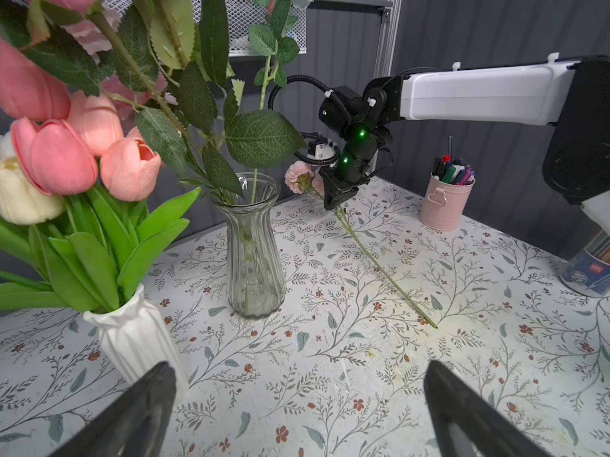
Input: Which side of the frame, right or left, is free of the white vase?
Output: right
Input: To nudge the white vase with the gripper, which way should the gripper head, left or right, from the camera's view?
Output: left
